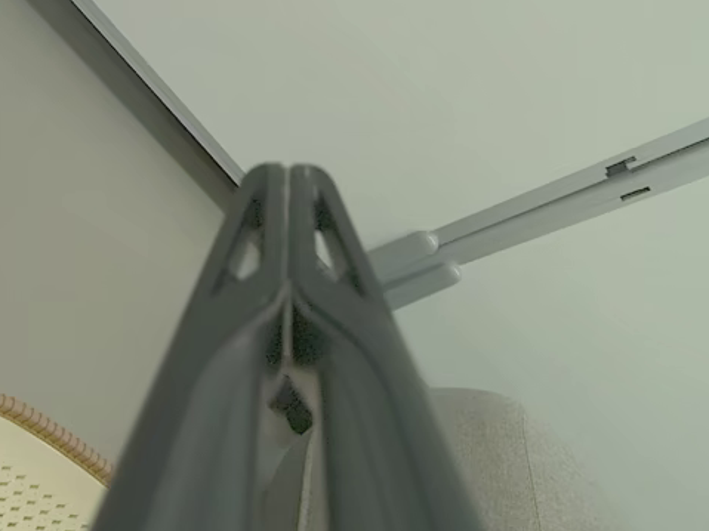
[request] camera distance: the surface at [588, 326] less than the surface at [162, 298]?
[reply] no
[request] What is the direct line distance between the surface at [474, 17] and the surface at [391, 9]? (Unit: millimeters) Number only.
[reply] 91
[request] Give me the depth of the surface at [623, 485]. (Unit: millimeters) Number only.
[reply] 1343
